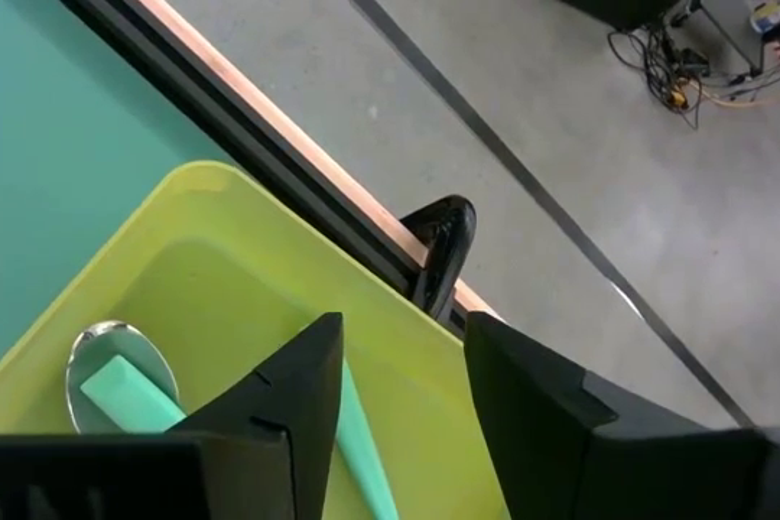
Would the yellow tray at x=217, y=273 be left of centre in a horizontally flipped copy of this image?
no
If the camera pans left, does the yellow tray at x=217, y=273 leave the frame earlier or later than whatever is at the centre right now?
later
